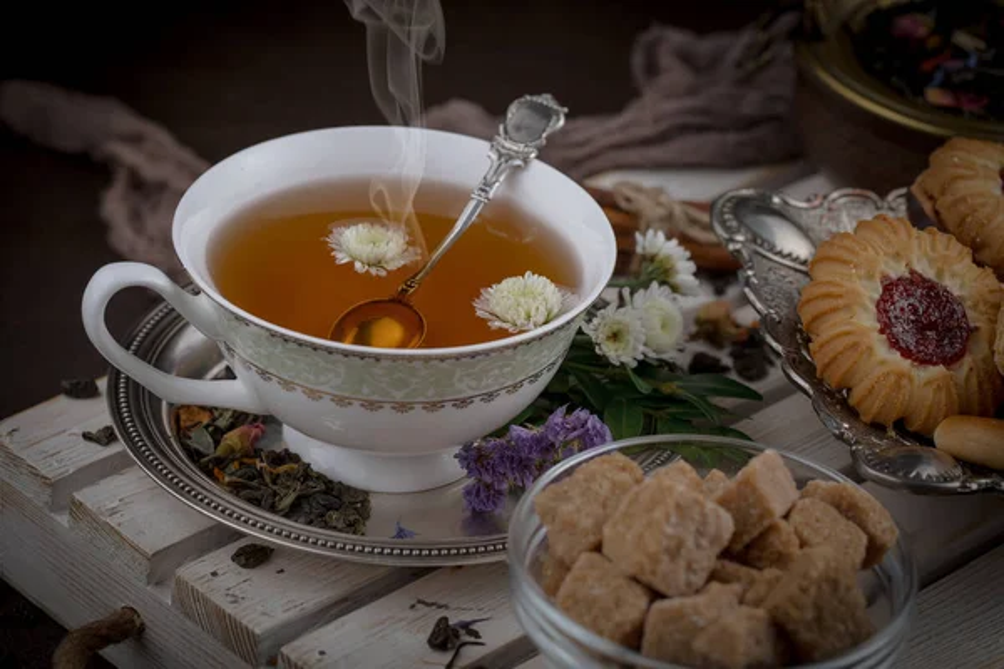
Q: Test: the white teacup at (338, 378) width greater than 8.8 centimetres? Write 1 for yes and 0 for no.
A: 1
Q: For my lab report, what is the width of the brown sugar cube at (666, 536) (centimetres)? Number only.
A: 2.1
Q: Can you measure the silver spoon at (506, 158) to the white teacup at (338, 378) (centimetres)? Number only.
A: 8.7
